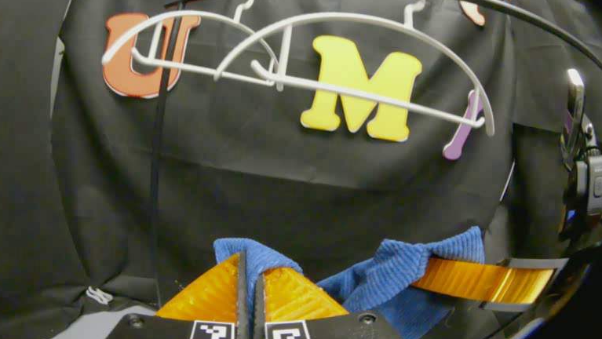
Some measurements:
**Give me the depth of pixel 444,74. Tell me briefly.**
The depth of pixel 444,74 is 0.671 m.

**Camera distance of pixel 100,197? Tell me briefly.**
The estimated depth of pixel 100,197 from the camera is 0.622 m.

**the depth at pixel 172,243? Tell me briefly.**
Pixel 172,243 appears at a camera distance of 0.717 m.

